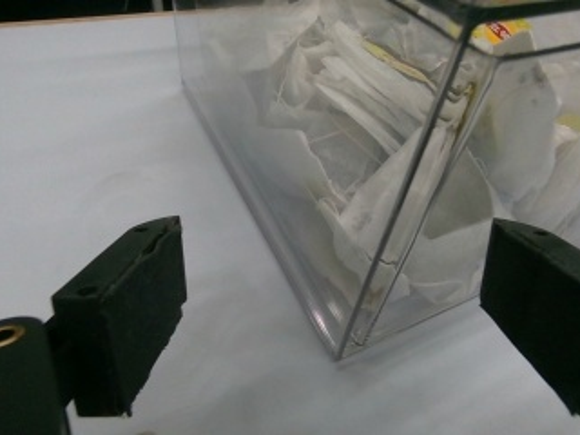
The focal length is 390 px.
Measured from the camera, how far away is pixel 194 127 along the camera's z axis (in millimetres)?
213

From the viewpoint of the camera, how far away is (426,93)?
6.4 cm

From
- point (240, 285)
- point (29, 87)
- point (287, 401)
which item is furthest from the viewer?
point (29, 87)

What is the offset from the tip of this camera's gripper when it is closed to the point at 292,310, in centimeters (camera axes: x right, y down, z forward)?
(-1.0, 2.6, 3.0)

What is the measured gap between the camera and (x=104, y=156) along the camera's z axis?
0.192m

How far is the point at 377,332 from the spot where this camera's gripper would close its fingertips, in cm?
4.7

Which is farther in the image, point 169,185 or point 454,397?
point 169,185

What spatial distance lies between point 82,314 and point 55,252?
103 mm

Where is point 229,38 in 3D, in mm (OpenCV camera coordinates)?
(-23, -69, 151)

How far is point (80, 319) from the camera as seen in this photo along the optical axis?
0.066 metres

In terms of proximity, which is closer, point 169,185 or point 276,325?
point 276,325

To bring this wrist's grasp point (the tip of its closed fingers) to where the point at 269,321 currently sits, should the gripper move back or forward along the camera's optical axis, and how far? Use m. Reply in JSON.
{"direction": "forward", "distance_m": 0.027}

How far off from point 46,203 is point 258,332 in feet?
0.356

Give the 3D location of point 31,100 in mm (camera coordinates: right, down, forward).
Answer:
(-142, -65, 218)

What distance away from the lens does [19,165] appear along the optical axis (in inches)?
7.20

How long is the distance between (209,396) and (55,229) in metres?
0.094

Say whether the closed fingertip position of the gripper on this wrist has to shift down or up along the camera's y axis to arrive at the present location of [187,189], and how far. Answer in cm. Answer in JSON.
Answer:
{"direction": "up", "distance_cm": 2.0}

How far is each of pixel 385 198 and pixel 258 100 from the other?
0.254 feet

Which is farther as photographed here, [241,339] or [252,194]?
[252,194]

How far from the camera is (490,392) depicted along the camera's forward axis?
0.424ft

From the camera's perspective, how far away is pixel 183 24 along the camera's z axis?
20.2 cm

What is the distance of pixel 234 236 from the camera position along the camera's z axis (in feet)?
0.541

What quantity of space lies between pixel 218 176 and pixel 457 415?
137 mm

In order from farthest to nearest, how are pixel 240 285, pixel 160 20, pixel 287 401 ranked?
pixel 160 20 → pixel 240 285 → pixel 287 401

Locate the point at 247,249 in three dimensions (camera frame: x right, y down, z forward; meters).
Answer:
(-0.017, 0.013, 0.161)

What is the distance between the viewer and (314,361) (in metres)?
0.131

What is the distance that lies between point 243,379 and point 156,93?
177 millimetres
